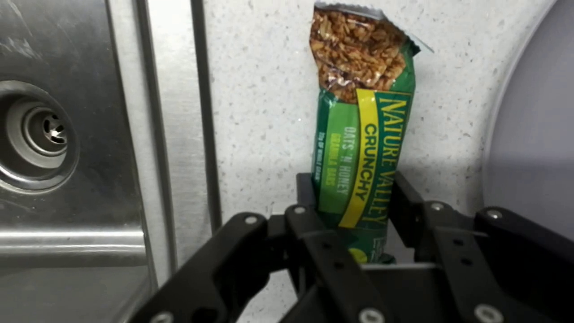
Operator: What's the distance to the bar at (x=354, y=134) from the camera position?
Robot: Approx. 15.4 cm
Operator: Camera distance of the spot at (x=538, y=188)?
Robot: Approx. 19.4 cm
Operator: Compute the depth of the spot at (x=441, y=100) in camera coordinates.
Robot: Approx. 18.5 cm
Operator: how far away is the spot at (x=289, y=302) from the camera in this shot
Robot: Approx. 22.4 cm
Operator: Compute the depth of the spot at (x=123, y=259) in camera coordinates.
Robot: Approx. 31.6 cm
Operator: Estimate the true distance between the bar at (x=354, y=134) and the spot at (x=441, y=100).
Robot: Approx. 6.6 cm
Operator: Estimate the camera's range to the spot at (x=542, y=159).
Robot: Approx. 18.9 cm
